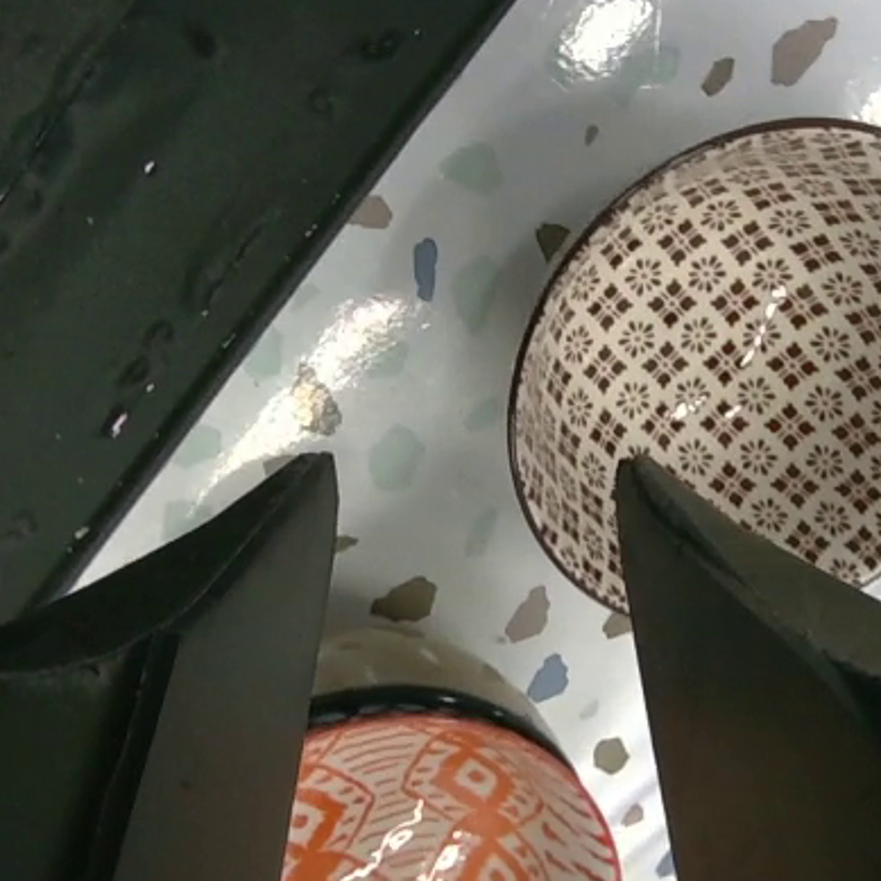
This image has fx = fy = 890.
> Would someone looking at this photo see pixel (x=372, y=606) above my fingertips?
no
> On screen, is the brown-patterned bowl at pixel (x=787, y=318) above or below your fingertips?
above
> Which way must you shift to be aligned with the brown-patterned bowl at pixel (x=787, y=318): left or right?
right
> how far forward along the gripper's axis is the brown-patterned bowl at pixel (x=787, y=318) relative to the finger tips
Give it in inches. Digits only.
2.9
